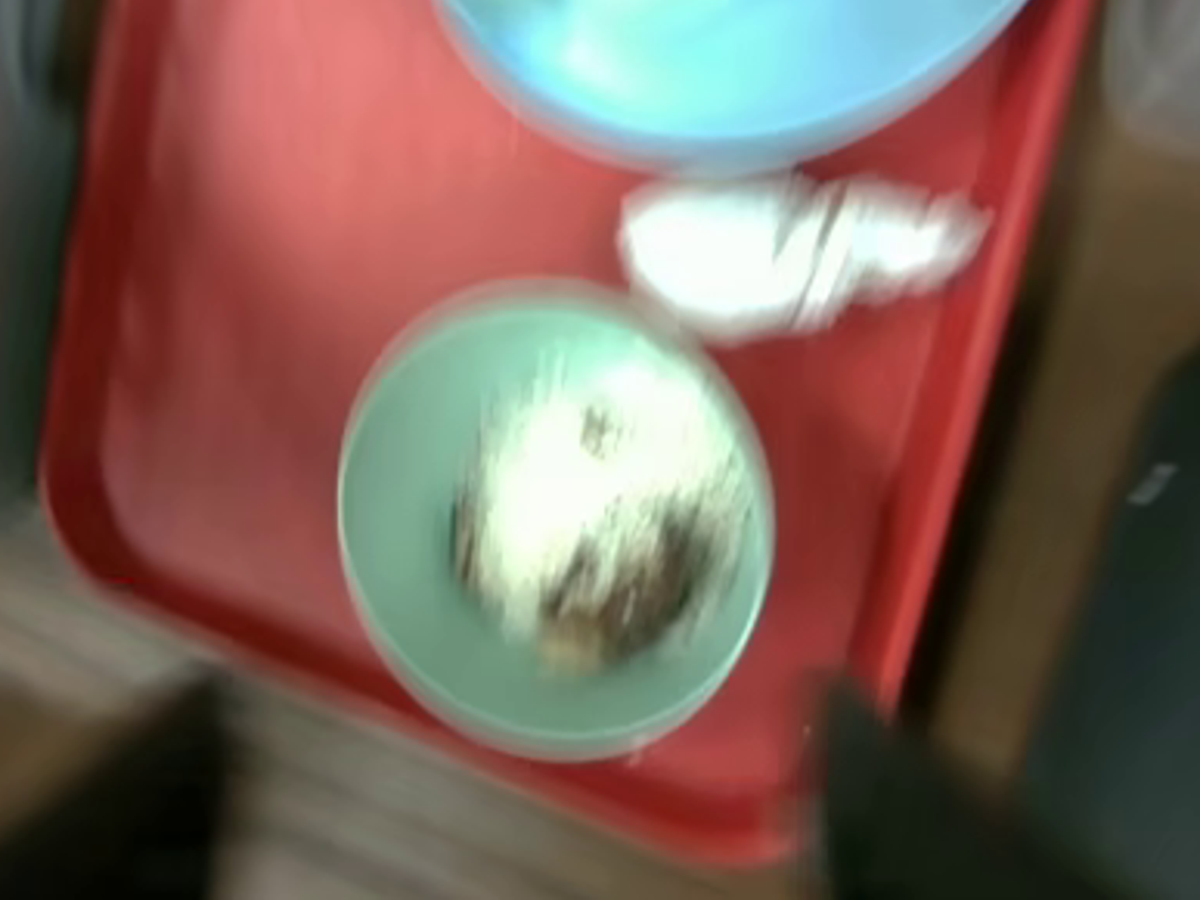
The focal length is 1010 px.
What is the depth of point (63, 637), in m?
0.385
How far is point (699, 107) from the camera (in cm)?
28.4
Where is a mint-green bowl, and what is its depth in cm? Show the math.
Location: (519, 330)
Opposite edges: (342, 521), (770, 521)
Size in pixels = 770 - 342 = 428 px
Physical size ~ 11.9 cm
Depth = focal length * physical size / size in pixels = 1010 * 11.9 / 428 = 28.1 cm
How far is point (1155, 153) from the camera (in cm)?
25.1
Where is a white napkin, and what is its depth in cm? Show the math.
Location: (761, 252)
Opposite edges: (628, 267), (975, 248)
Size in pixels = sqrt((975 - 628)**2 + (267 - 248)**2) = 348 px
Physical size ~ 8.8 cm
Depth = focal length * physical size / size in pixels = 1010 * 8.8 / 348 = 25.5 cm
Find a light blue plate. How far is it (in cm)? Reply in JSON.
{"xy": [739, 94], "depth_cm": 28.1}
